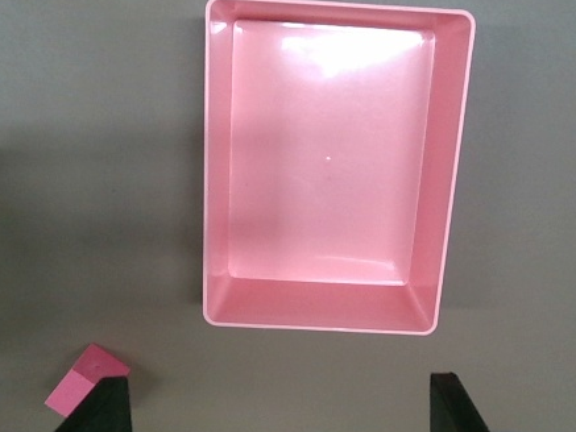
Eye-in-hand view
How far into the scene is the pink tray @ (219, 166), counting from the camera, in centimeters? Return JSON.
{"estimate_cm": 54.4}
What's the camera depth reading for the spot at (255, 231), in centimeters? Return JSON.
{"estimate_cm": 60.9}
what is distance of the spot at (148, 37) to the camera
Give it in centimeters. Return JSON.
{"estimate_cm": 54.9}
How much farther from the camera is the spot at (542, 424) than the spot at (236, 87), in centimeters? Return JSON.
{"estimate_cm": 10.8}
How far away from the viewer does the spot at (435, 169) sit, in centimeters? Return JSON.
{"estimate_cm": 52.6}
